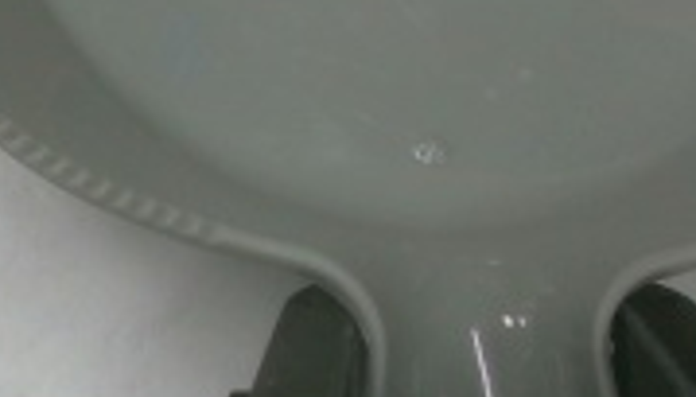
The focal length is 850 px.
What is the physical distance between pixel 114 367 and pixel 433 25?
79 millimetres

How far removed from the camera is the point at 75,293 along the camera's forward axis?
12.6 cm

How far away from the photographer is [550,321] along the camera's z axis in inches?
3.60

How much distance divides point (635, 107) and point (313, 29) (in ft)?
0.19

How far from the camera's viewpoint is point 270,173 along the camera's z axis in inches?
5.12

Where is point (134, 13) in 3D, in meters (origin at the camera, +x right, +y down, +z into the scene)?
(-0.035, -0.030, 0.146)

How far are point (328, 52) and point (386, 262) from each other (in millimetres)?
58

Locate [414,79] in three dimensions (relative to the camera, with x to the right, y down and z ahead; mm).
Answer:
(12, -20, 145)

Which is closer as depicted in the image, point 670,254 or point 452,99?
point 670,254

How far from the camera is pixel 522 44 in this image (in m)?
0.15

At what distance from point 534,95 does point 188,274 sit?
6.7 cm

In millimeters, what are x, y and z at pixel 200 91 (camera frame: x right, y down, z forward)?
(-23, -17, 139)

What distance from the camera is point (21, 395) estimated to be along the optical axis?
0.12 m

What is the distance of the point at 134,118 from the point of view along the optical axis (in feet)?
0.42

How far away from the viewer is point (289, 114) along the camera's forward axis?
13.9cm

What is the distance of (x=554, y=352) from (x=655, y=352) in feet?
0.04

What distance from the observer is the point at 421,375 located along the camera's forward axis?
0.292ft

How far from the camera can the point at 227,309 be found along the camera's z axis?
0.383ft

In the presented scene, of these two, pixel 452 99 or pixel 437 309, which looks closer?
pixel 437 309

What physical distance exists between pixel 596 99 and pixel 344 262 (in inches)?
2.82
